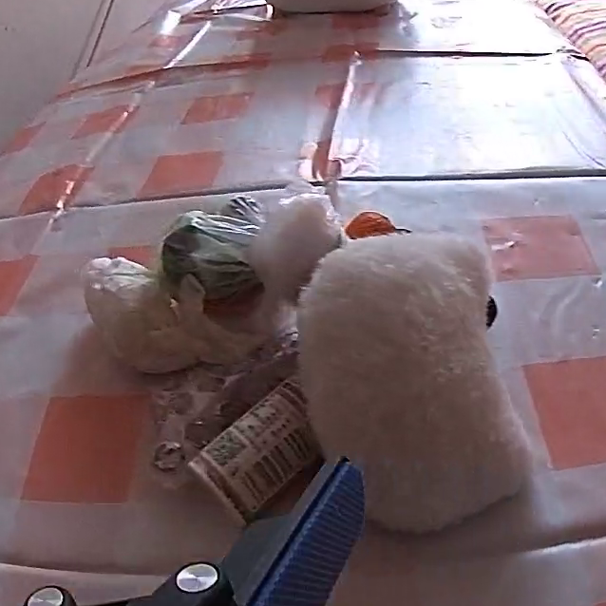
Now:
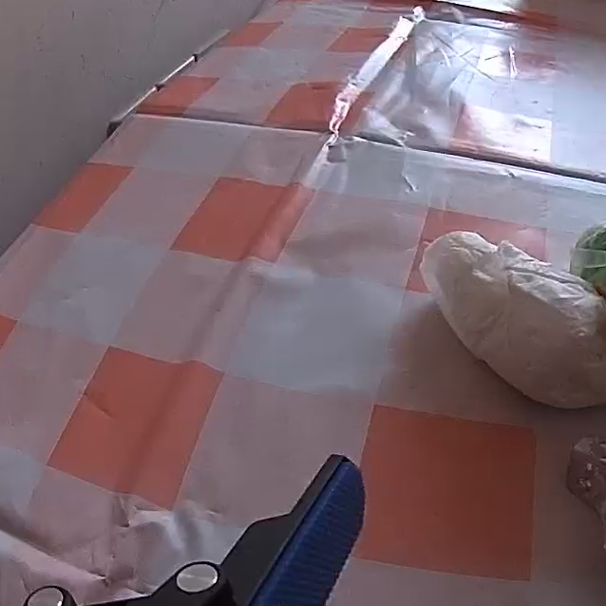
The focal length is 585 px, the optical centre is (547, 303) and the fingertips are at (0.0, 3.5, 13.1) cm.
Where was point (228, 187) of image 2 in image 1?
out of view
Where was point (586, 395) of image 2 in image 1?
[169, 359]
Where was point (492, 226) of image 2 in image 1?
[143, 250]
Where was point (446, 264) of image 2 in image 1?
[85, 285]
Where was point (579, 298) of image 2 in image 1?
[134, 283]
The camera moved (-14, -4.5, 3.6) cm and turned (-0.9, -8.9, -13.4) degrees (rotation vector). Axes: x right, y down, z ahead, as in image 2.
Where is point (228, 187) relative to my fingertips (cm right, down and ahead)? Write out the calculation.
In image 1: out of view, so can't triangulate
Depth ≈ 25.3 cm
Right of the camera ≈ -15.7 cm
Down from the camera ≈ -5.7 cm
Offset = (right, down, depth) - fingertips = (-15.7, -5.7, 25.3) - (0.0, 3.5, 13.1) = (-15.7, -9.2, 12.2) cm
Is that point where the fingertips would close? no
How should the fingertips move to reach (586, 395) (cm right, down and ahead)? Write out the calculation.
In image 1: (169, 359)
Lens distortion: too large to triangulate
Depth ≈ 19.5 cm
Right of the camera = (x - centre x) * depth / focal length = (586 - 547) * 19.5 / 585 = 1.3 cm
Down from the camera = (y - centre y) * depth / focal length = (395 - 303) * 19.5 / 585 = 3.1 cm
Offset = (right, down, depth) - fingertips = (1.3, 3.1, 19.5) - (0.0, 3.5, 13.1) = (1.3, -0.4, 6.4) cm
Is that point where the fingertips would close? no
